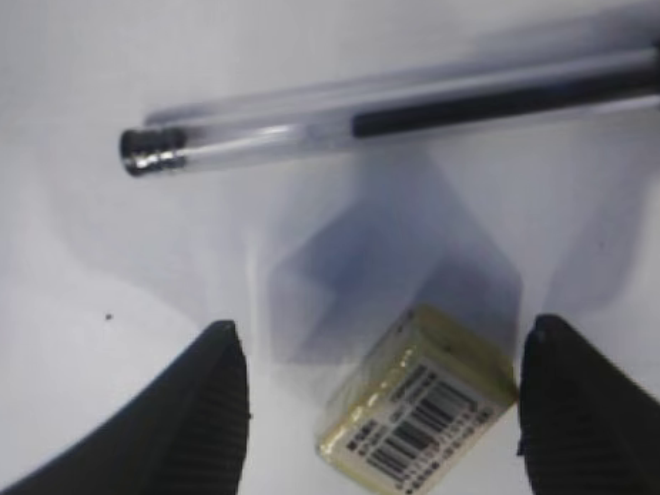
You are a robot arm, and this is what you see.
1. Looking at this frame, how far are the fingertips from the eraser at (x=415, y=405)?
Approx. 1.3 cm
